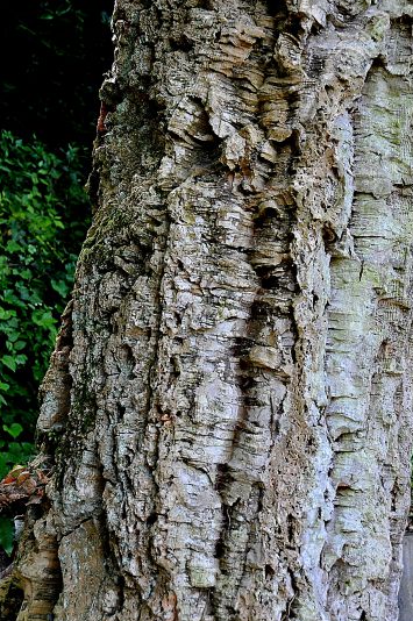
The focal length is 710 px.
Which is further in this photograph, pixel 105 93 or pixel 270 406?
pixel 105 93

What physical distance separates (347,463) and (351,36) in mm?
976

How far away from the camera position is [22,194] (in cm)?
411

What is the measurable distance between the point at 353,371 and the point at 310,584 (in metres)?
0.47

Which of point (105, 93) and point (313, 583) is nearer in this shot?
point (313, 583)

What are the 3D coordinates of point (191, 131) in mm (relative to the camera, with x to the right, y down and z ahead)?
(-34, -404, 1606)

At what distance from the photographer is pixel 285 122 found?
1.56 meters

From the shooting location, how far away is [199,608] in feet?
4.81

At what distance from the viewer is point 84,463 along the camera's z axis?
160 cm

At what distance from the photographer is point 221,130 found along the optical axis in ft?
5.14

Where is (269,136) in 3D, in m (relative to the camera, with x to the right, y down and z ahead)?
(0.14, -0.38, 1.56)

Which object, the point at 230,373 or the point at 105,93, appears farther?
the point at 105,93

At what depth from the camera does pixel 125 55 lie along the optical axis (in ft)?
5.93

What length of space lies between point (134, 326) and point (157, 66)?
0.63m

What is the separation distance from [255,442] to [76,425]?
1.39 ft

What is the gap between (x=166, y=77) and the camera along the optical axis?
1.66 m

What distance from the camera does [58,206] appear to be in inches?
172

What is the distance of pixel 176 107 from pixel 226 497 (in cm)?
87

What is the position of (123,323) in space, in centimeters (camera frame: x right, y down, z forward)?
(-18, 3, 159)

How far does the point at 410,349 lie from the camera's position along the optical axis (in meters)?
1.83

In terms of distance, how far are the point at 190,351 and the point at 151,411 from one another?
5.9 inches
